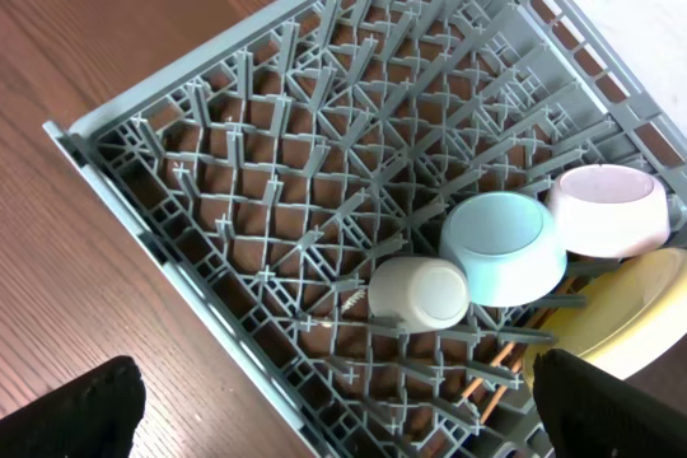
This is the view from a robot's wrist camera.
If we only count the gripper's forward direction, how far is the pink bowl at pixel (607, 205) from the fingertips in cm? ~28.9 centimeters
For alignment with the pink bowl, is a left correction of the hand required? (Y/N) N
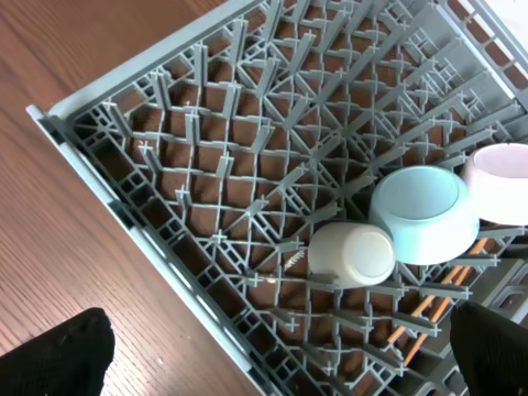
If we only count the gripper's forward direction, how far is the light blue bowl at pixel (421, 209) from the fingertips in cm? ~25.5 centimeters
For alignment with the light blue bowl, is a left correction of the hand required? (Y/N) N
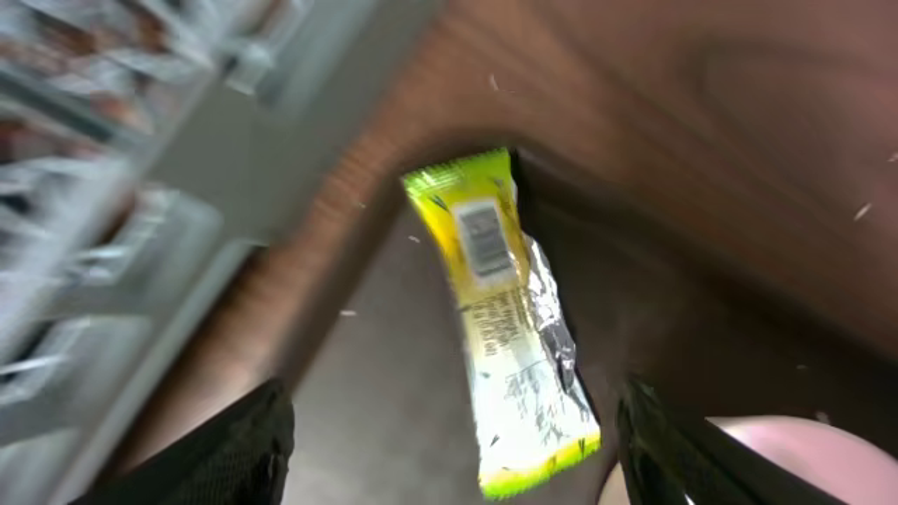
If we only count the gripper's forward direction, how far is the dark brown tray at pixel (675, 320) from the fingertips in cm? ~10.1 centimeters
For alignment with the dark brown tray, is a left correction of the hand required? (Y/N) N
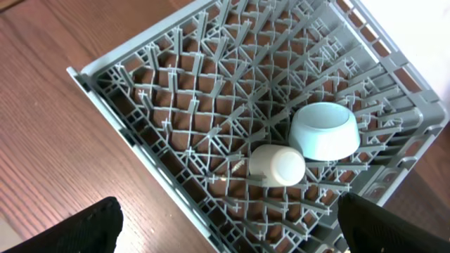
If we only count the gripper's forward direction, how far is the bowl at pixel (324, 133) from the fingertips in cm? ~25.1 centimeters
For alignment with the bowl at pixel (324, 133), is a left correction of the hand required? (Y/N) N
